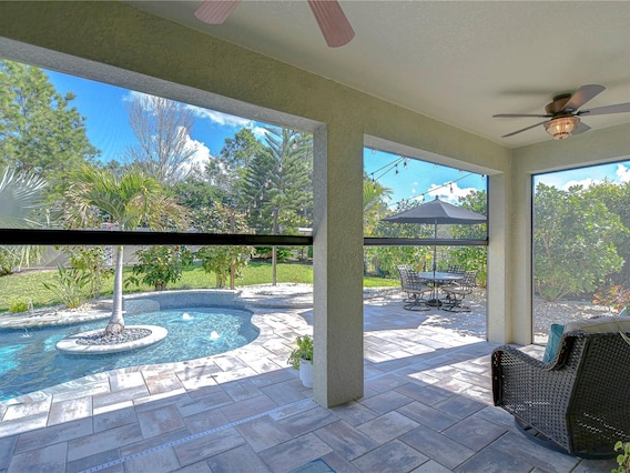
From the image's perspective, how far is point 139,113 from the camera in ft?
9.48

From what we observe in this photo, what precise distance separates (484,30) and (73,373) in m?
5.96

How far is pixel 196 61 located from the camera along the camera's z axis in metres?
2.27

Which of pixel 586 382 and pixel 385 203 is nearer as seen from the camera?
pixel 586 382

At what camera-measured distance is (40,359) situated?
15.1 feet

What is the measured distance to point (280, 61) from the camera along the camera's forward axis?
264 centimetres

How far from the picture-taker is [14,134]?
2330 millimetres

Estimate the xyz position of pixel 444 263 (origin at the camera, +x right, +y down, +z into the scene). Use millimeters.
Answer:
(3179, 664, 7493)

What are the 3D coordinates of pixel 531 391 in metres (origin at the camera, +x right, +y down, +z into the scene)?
(1.68, 1.20, 2.34)

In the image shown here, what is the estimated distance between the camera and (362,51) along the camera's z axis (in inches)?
96.0

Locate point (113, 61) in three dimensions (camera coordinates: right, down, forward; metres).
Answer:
(-1.26, -1.10, 1.99)

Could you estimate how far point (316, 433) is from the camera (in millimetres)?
2521

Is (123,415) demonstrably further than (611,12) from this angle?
Yes

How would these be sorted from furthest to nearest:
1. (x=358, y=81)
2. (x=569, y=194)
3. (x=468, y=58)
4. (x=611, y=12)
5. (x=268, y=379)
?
(x=569, y=194) > (x=268, y=379) > (x=358, y=81) > (x=468, y=58) > (x=611, y=12)

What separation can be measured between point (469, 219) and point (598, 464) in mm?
3761

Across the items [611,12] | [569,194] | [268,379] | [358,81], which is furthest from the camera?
[569,194]

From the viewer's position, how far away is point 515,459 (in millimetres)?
2175

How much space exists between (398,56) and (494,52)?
2.44 ft

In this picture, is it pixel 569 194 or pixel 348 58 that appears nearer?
pixel 348 58

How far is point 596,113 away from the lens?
9.09 feet

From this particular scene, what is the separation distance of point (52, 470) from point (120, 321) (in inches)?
129

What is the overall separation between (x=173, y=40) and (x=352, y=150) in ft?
5.58

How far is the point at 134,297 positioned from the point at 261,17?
484cm
